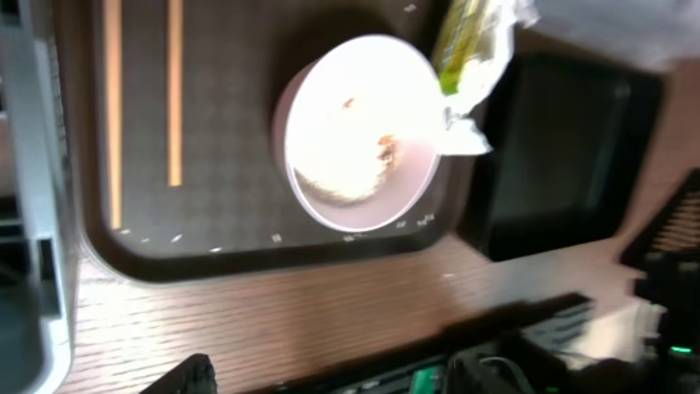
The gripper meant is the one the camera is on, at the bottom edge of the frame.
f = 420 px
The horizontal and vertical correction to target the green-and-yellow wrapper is 0.096 m to the right and 0.058 m up.
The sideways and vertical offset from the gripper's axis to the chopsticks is 0.113 m to the left and 0.031 m up.
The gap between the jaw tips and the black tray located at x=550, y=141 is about 0.428 m.
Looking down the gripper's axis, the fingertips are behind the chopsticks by 0.153 m.
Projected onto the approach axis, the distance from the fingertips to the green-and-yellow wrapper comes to 0.232 m.
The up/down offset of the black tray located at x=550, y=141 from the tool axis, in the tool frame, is 0.033 m down.
